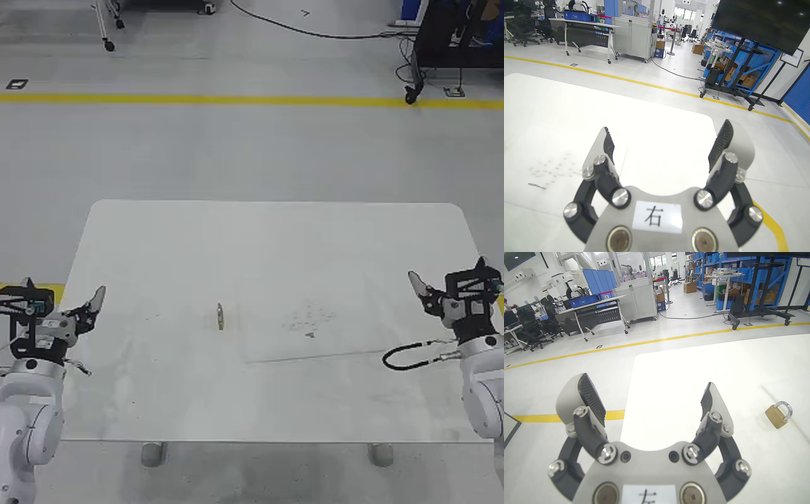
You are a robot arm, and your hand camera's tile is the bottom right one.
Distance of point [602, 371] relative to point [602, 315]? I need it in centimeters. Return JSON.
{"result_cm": 162.8}
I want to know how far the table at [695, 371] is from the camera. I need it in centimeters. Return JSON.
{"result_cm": 39.5}
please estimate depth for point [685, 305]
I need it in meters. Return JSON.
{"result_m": 3.618}
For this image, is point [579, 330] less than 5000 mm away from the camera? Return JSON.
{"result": true}
